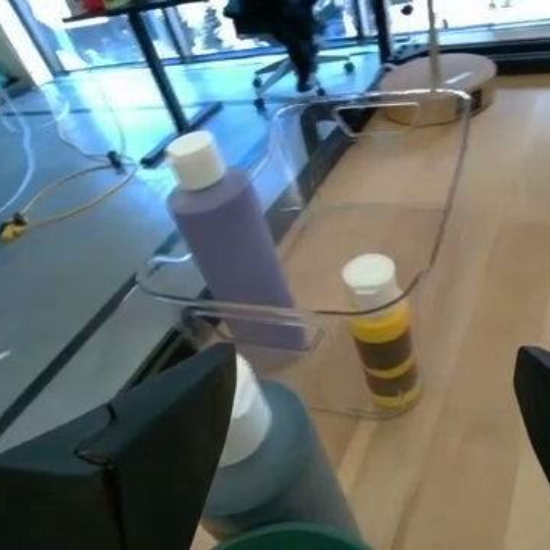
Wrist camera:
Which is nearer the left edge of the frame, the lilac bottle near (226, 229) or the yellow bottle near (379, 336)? The lilac bottle.
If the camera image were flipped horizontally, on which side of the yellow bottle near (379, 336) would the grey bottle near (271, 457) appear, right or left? Right.
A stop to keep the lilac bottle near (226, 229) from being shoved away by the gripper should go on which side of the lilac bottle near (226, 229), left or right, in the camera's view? Left.
